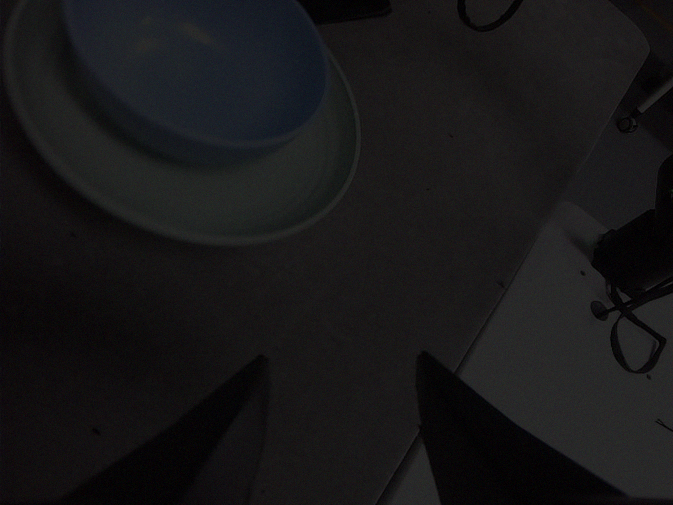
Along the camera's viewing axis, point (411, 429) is 33 centimetres out.
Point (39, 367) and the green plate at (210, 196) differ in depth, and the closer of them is point (39, 367).
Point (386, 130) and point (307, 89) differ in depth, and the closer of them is point (307, 89).
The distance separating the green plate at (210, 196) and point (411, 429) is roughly 22 centimetres.
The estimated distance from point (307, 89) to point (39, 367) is 26 centimetres.
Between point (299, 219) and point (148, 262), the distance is 11 centimetres.
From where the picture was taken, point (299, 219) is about 35 centimetres away.
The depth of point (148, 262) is 31 centimetres.
